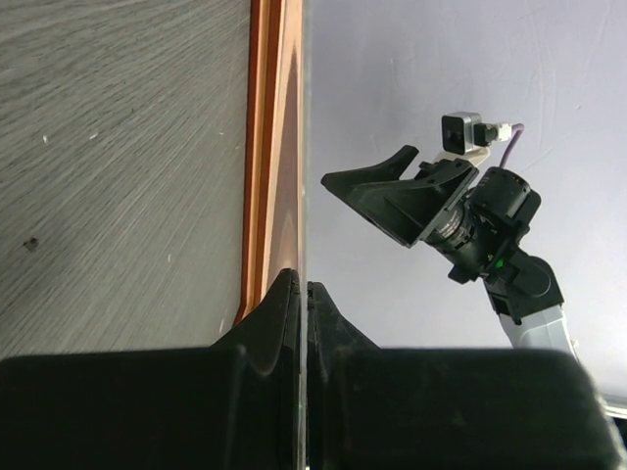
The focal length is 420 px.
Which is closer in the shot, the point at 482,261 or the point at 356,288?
the point at 482,261

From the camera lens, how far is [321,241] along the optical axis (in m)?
0.722

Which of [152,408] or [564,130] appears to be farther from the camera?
[564,130]

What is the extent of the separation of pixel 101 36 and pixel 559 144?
624mm

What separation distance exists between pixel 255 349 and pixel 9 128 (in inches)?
2.92

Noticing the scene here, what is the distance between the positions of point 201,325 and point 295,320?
20.6 centimetres

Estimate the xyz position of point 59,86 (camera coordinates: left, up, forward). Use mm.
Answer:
(66, 38, 108)

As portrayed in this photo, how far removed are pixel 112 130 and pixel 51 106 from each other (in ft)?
0.100

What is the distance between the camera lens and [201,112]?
221 mm

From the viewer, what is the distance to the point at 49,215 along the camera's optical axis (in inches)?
4.44

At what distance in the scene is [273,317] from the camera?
0.334 feet

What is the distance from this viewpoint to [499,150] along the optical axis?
0.598 m

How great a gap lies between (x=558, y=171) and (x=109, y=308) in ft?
2.105

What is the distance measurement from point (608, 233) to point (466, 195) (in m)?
0.358

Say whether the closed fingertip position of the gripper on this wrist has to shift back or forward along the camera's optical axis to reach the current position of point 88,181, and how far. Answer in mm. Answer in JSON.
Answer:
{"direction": "back", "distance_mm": 21}

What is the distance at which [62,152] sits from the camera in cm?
11.4

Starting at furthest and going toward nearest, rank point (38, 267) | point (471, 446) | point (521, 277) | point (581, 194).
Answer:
point (581, 194), point (521, 277), point (38, 267), point (471, 446)

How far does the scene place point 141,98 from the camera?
0.154m

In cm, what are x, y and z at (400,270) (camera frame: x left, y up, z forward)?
(-15.1, -6.2, 73.8)

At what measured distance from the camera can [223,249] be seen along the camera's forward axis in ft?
1.066

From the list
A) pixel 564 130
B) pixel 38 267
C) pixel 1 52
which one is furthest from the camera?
pixel 564 130

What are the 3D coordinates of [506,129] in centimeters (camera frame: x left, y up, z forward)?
(-20.1, 11.0, 44.0)

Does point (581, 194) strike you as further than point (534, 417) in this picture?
Yes

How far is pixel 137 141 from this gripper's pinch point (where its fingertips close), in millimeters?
82

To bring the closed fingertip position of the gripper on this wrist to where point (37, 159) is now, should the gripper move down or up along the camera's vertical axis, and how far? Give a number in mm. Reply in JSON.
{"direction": "up", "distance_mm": 38}

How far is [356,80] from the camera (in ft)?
1.837

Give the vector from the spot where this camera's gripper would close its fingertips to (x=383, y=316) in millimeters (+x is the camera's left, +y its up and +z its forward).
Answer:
(-136, -137, 655)
